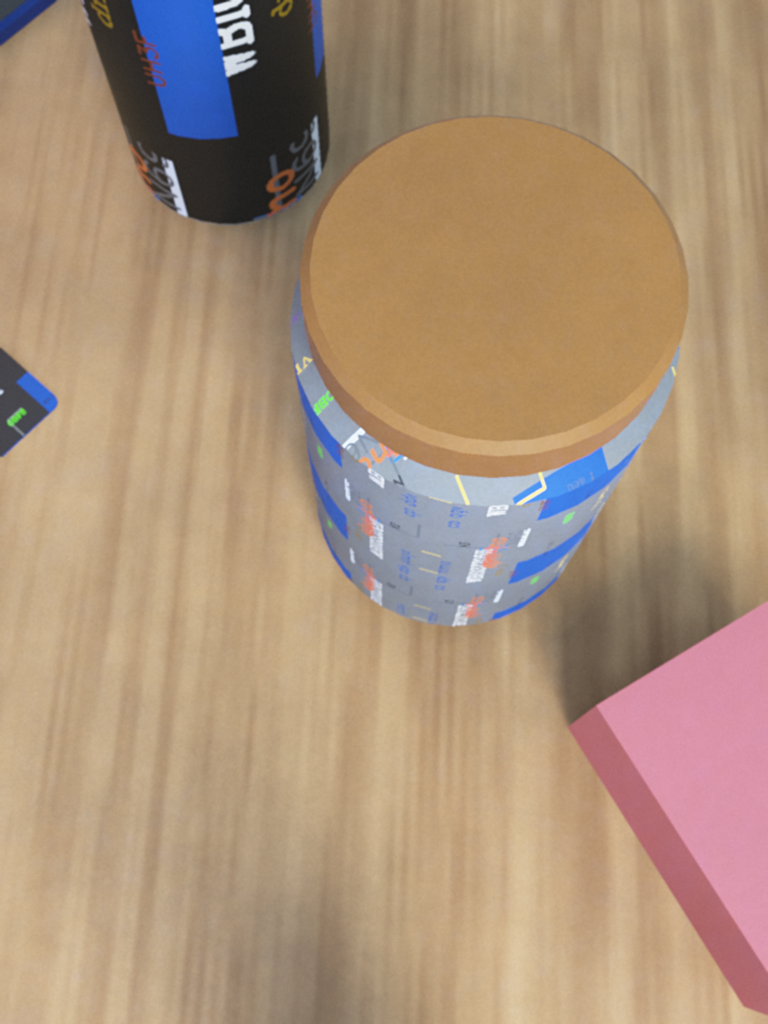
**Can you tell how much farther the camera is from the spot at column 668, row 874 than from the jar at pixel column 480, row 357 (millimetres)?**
~87 millimetres

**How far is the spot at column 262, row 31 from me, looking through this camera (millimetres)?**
~275 millimetres

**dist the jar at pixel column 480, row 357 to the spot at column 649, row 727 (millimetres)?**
~115 millimetres

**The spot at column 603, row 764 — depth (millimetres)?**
~283 millimetres

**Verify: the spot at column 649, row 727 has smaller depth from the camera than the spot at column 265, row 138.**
yes

